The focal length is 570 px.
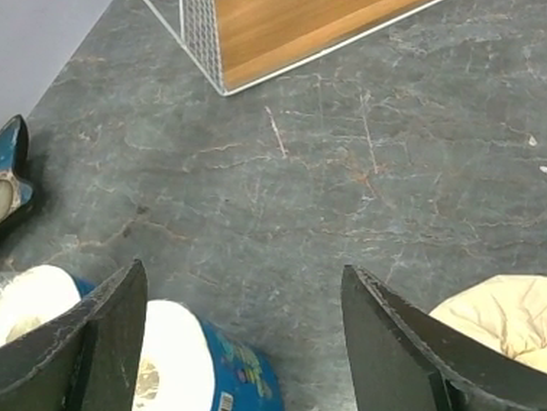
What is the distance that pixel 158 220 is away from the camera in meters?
0.544

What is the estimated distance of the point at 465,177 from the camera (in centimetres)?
42.9

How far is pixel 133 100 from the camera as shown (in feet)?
2.111

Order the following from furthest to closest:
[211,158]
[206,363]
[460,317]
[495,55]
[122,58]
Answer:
[122,58]
[211,158]
[495,55]
[206,363]
[460,317]

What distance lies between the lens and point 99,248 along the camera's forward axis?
56.3 centimetres

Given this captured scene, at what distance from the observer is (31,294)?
423mm

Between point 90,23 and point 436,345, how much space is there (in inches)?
33.03

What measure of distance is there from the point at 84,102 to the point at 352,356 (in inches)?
24.64

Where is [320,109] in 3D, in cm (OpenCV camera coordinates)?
(4.2, -8.8, 51.8)

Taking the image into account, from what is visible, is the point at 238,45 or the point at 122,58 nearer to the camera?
the point at 238,45

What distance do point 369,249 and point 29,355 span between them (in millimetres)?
367

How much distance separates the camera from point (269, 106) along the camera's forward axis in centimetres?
54.7

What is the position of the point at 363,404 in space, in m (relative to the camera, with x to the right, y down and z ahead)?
(0.020, 0.044, 0.125)

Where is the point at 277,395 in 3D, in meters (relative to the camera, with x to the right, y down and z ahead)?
(0.002, 0.135, 0.403)

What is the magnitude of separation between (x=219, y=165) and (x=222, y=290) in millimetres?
127

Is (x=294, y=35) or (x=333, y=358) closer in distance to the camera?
(x=333, y=358)

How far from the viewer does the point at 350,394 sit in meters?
0.393

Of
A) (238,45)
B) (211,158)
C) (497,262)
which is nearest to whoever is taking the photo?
(497,262)

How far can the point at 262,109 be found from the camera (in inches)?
21.61

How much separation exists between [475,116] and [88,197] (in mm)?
395

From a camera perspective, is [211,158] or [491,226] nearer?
[491,226]

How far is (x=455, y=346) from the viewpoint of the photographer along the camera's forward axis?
9.3cm

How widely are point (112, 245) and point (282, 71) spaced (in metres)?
0.241
